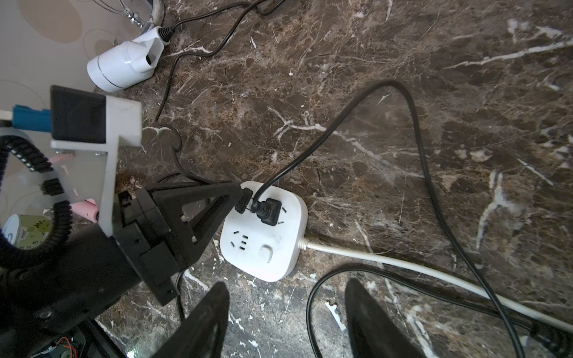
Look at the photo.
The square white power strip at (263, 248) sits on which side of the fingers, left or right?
left
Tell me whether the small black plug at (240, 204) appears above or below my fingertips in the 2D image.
above
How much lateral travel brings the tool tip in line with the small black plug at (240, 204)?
2 inches left
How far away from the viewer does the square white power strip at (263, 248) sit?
9 inches
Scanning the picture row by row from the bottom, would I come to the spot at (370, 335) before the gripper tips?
yes
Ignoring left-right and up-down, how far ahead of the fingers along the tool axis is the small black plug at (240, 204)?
5 inches
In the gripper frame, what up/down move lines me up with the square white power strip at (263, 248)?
3 inches down
